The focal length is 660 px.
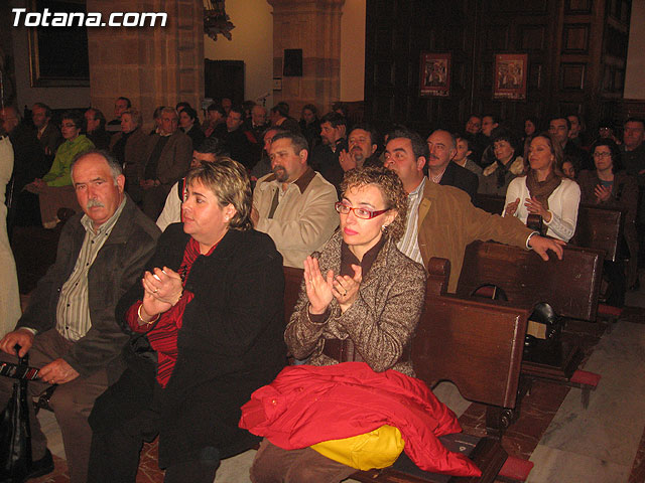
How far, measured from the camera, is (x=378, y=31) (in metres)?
12.8

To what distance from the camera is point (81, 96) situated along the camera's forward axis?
13.3m

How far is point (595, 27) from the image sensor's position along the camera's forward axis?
1116cm

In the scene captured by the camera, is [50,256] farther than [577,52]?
No

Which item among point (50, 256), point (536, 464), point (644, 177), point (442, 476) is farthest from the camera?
point (644, 177)

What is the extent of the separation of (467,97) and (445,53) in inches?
36.2

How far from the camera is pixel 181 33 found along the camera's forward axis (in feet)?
32.7

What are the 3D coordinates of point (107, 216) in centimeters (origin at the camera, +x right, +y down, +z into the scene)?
(-97, -11, 298)

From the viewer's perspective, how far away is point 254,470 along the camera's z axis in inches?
90.6

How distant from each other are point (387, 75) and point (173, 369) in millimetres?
11321

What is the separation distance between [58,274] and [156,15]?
7.56m

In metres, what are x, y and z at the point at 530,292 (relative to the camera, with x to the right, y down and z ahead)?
(1.11, 0.27, 3.52)

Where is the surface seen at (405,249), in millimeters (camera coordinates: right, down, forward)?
(450, 41, 3562)

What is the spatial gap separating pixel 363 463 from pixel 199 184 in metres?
1.24

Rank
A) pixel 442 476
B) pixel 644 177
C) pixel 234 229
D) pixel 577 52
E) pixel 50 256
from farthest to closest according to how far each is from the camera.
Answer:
pixel 577 52
pixel 644 177
pixel 50 256
pixel 234 229
pixel 442 476

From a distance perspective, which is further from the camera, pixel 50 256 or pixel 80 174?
pixel 50 256

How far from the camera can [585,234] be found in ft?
15.9

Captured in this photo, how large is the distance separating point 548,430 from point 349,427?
5.90 ft

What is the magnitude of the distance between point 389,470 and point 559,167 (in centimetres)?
314

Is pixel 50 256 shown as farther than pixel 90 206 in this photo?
Yes

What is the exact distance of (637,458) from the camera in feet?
10.5

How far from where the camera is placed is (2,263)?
10.2 feet

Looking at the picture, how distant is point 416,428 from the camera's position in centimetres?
221
